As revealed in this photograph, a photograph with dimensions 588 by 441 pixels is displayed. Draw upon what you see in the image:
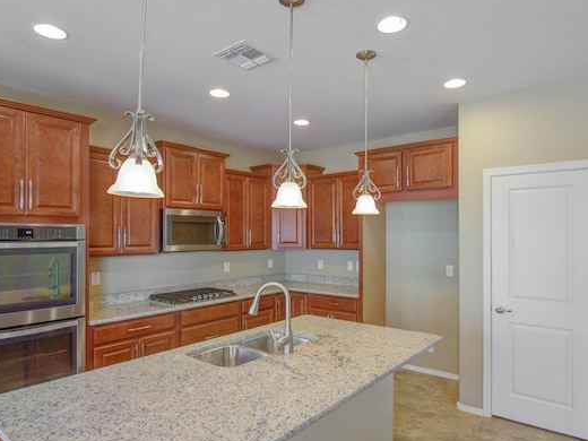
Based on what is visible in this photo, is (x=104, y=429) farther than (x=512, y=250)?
No

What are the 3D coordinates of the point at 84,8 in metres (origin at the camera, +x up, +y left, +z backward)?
(1.07, 1.06, -2.00)

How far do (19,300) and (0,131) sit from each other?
1.13 meters

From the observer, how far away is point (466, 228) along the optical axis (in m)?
3.32

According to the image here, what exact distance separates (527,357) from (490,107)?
206 cm

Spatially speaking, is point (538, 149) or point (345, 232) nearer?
point (538, 149)

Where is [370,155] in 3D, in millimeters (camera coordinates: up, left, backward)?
(690, -815, -4103)

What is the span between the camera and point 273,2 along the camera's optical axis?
1.93 m

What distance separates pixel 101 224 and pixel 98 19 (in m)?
1.78

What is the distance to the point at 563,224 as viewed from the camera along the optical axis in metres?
2.87

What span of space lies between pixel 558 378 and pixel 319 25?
305cm

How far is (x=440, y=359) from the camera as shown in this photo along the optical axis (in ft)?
13.7

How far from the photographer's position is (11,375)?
2.58 m

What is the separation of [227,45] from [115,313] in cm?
230

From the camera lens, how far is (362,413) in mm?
2246

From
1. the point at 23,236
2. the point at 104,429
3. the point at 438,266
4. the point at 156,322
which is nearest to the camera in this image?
the point at 104,429

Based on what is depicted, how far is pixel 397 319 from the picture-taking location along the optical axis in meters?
4.50

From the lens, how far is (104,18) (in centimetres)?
209

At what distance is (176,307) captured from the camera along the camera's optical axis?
352 cm

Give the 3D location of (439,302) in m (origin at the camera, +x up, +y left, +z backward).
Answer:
(-0.90, -1.60, -4.18)

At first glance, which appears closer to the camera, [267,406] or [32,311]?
[267,406]

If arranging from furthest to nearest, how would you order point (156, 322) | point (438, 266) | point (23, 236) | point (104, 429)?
1. point (438, 266)
2. point (156, 322)
3. point (23, 236)
4. point (104, 429)

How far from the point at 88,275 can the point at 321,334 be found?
187 cm
